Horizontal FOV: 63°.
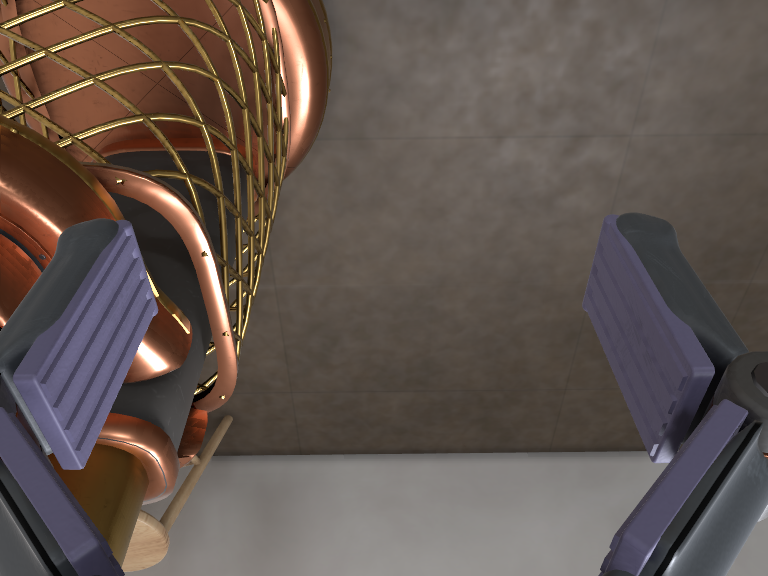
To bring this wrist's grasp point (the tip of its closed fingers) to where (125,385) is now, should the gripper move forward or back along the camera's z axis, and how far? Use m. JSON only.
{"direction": "forward", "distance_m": 0.537}

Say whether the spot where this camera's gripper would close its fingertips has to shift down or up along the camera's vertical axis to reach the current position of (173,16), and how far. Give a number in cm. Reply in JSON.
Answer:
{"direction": "up", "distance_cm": 31.9}

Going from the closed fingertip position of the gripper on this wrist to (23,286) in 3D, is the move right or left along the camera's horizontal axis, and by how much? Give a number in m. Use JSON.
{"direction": "left", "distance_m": 0.295}

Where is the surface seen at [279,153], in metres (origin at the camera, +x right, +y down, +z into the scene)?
(-0.171, -0.220, 1.022)

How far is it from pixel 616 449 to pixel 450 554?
25.89 inches

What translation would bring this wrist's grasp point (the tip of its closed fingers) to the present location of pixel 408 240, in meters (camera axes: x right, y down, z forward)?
(0.062, -0.107, 1.356)

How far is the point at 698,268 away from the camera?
1551mm

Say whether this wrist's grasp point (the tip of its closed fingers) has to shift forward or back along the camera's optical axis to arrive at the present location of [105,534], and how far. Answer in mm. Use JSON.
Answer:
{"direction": "forward", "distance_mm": 431}

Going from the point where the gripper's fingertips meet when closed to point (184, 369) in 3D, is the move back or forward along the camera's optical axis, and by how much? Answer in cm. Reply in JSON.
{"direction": "forward", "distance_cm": 59.9}

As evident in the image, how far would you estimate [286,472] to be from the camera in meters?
1.971

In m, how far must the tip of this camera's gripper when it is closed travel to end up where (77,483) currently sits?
0.565

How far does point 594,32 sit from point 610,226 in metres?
1.219

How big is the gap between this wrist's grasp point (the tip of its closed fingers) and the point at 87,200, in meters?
0.508

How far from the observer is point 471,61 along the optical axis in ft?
4.017

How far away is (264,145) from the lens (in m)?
0.912

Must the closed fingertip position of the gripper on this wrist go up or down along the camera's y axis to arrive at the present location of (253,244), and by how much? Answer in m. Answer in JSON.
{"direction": "up", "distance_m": 0.054}

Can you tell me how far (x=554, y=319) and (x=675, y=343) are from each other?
63.36 inches

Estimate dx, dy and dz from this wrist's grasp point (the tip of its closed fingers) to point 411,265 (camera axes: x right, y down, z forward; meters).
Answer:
(0.071, -0.050, 1.403)

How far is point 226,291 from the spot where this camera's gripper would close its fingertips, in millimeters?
630

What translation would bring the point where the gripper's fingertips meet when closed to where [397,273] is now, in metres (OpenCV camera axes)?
(0.037, -0.030, 1.419)
